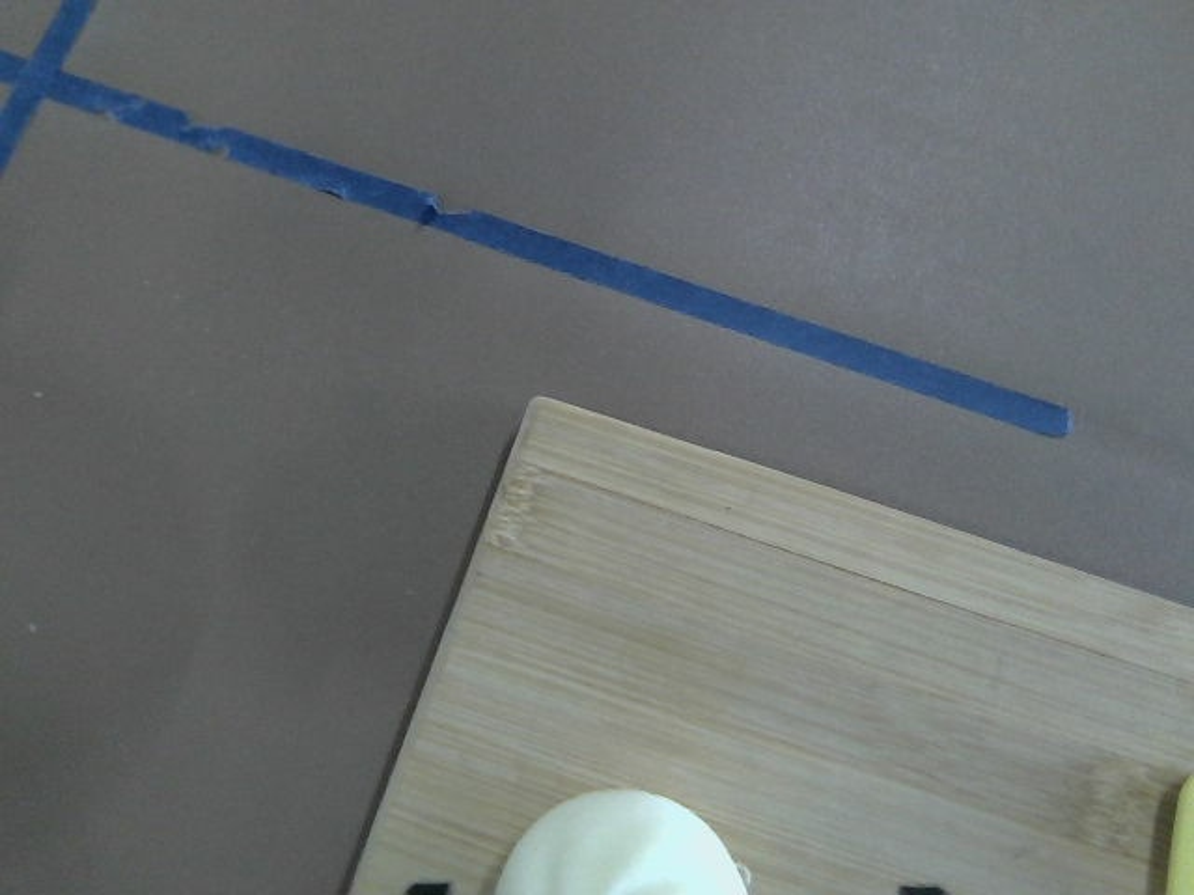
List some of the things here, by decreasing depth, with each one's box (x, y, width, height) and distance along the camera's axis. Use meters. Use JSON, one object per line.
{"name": "blue tape", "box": [0, 0, 95, 173], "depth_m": 0.257}
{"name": "blue tape", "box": [49, 73, 1024, 363], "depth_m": 0.253}
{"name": "wooden cutting board", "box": [353, 399, 841, 496], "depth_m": 0.216}

